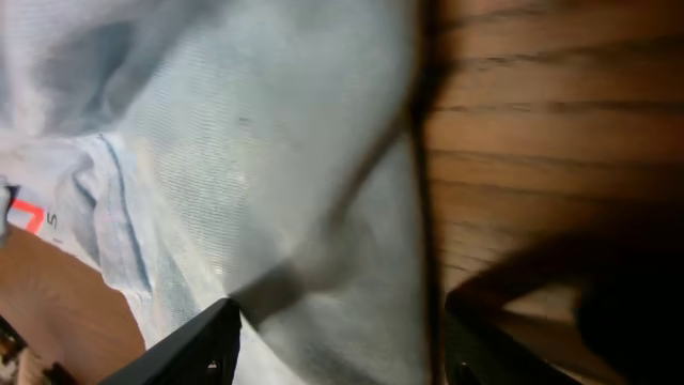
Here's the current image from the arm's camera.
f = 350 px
**How far is the point at [96, 305] from where the picture was taken?**
29.6 cm

**So how far is the point at [306, 226] from the point at [569, 339]?**
6.9 cm

**how far past the point at [543, 108] is the point at [368, 308], depth-wise**
3.4 cm

**Camera-to-point at [319, 266] range?**
10.0 cm

